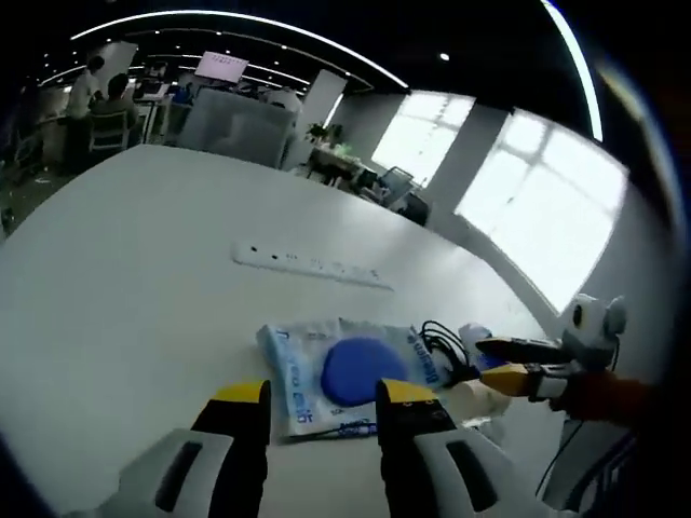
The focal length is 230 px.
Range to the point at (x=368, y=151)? ~393.7 cm
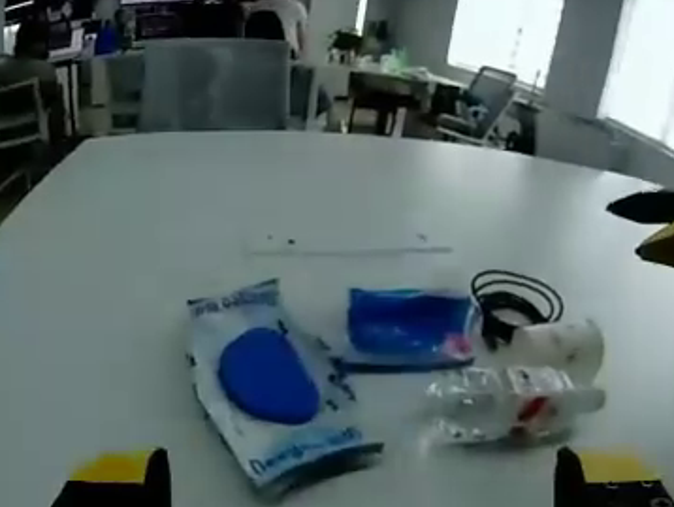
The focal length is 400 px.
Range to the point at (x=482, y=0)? ~338.8 cm
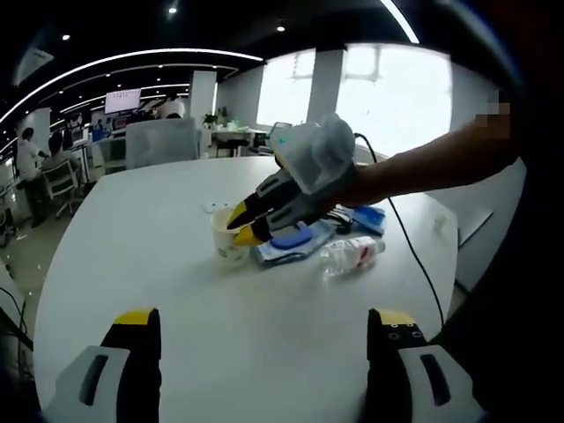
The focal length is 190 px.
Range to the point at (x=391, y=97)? ~161.5 cm
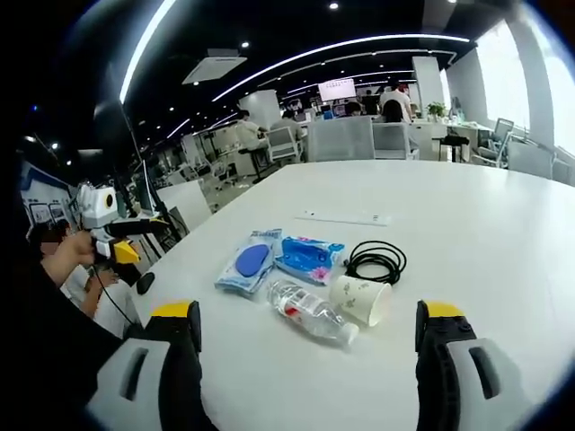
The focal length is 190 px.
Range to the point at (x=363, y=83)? ~458.9 cm
